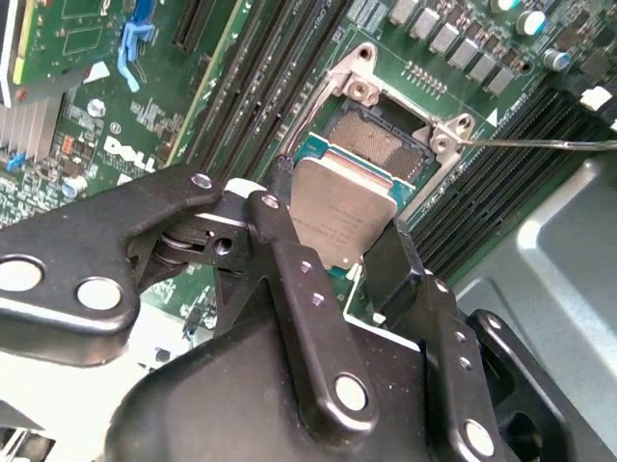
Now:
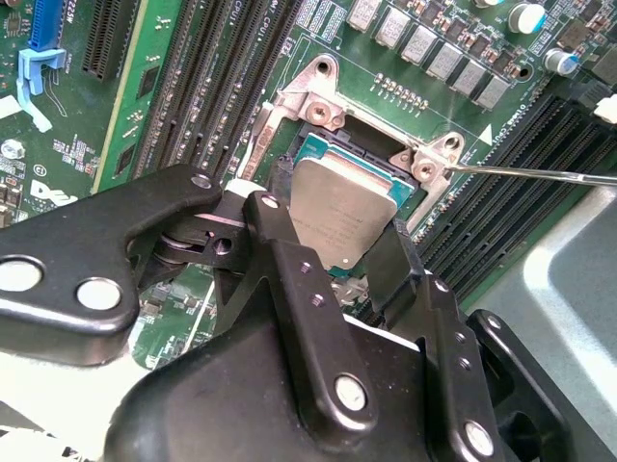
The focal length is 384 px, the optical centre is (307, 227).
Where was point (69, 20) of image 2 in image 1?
[162, 2]
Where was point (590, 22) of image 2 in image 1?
[580, 29]
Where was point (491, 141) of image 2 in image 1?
[496, 123]
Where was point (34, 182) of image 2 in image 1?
[108, 138]
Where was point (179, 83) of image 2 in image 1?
[246, 59]
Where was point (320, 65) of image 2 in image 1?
[362, 52]
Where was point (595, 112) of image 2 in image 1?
[580, 101]
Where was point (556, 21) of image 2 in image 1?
[553, 27]
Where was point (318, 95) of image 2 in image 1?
[359, 76]
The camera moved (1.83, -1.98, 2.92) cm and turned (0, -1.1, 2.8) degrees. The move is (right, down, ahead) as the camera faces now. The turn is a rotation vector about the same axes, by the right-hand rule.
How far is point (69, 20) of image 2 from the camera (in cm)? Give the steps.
Same point in image 1: (162, 2)
Lens distortion: small
Without the rotation = (162, 2) rotated by (0, 1.1, -2.8) degrees = (160, 11)
Shift in x = 160 - 69 = 91 px
Pixels from centre = 160 - 307 = -147 px
Depth = (focal length · move right - pixels from centre · move ahead) / shift = (384 · 1.83 - (-147) · 2.92) / 91 = (702.72 - (-429.24)) / 91 = 1131.96 / 91 = 12.4 cm
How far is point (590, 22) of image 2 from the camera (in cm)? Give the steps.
Same point in image 1: (580, 29)
Lens distortion: small
Without the rotation = (580, 29) rotated by (0, 1.1, -2.8) degrees = (581, 13)
Shift in x = 581 - 590 = -9 px, too small to triangulate
Estimated depth ≈ 12.3 cm
